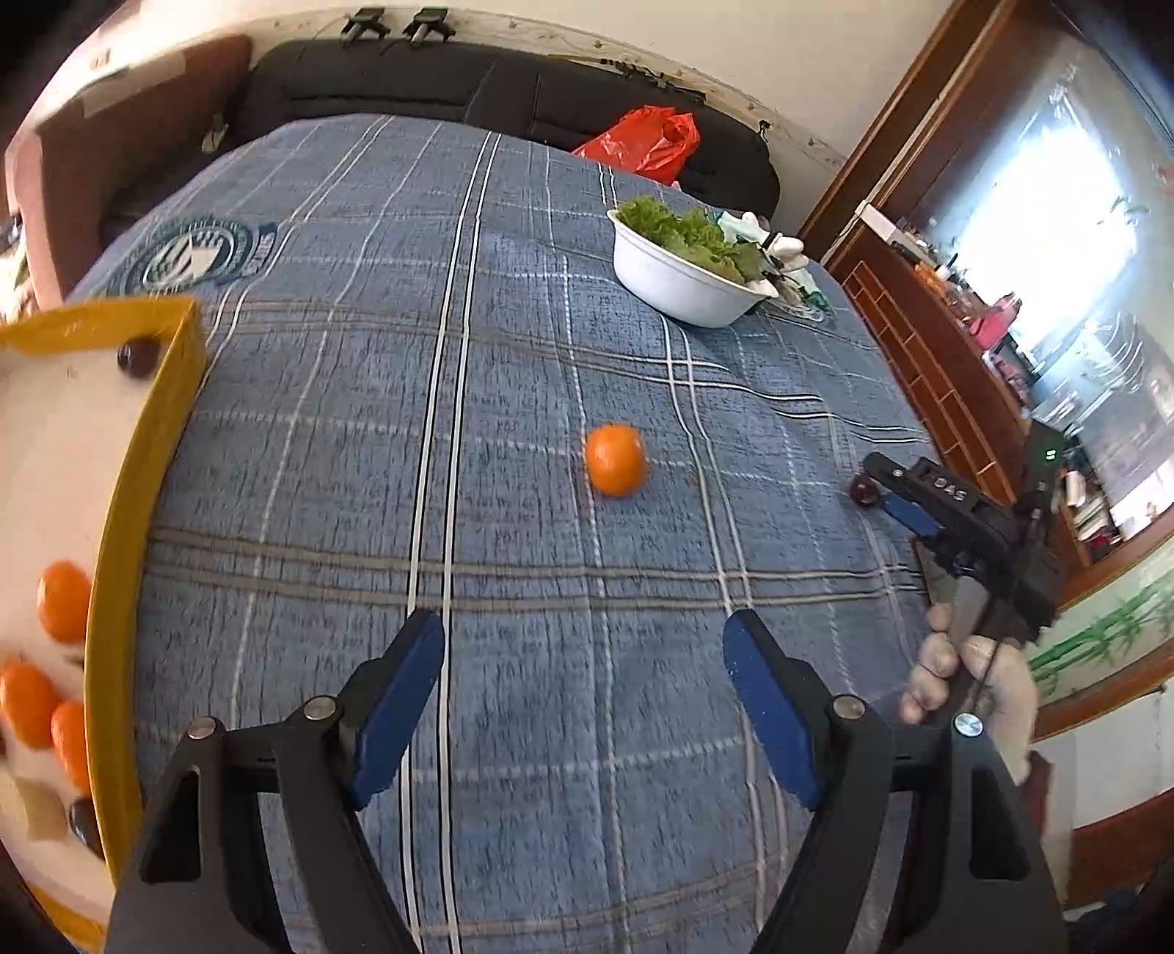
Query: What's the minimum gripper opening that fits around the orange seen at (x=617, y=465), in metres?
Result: 0.030 metres.
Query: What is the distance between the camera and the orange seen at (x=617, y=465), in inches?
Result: 8.6 inches.
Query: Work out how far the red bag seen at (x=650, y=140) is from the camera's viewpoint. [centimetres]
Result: 78.0 centimetres.
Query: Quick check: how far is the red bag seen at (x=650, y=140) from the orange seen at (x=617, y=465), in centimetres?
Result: 97.1 centimetres.
